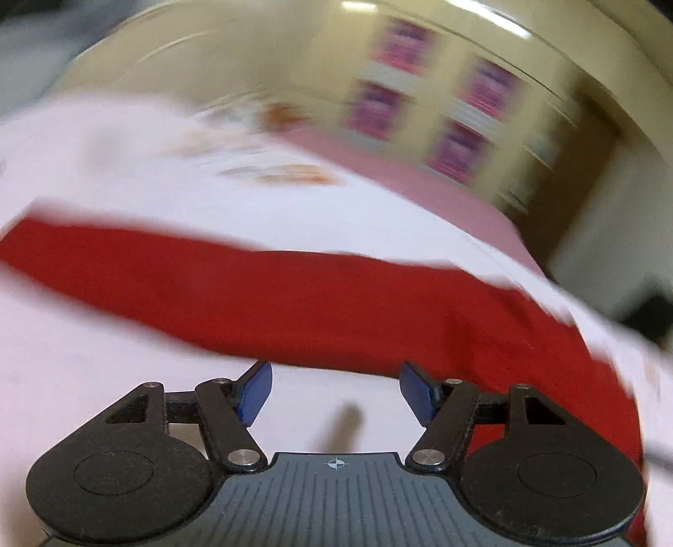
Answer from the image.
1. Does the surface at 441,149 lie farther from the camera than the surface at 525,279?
yes
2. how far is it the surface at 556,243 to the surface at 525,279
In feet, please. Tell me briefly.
About 11.2 feet, straight-line.
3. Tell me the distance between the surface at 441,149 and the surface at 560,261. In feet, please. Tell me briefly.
Best guess: 6.8 feet.
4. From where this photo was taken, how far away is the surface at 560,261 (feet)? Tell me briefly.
That's 9.9 feet.
